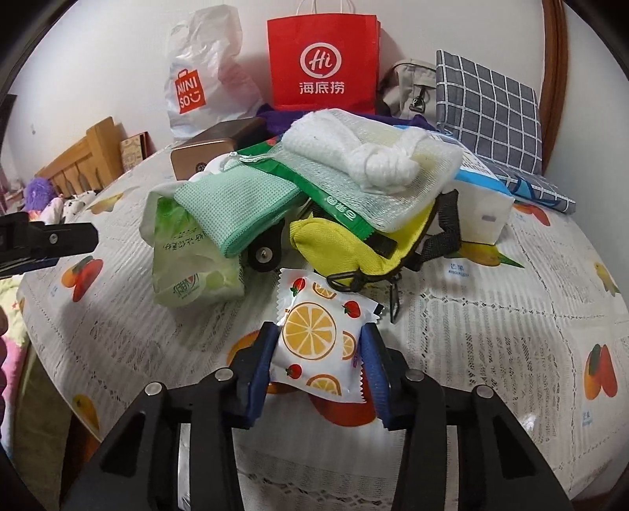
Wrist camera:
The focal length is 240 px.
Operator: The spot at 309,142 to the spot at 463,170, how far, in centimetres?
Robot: 12.4
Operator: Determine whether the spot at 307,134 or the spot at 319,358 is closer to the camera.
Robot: spot at 319,358
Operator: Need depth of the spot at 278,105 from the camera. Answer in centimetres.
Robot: 45.4
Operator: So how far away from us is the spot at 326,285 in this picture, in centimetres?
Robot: 12.6
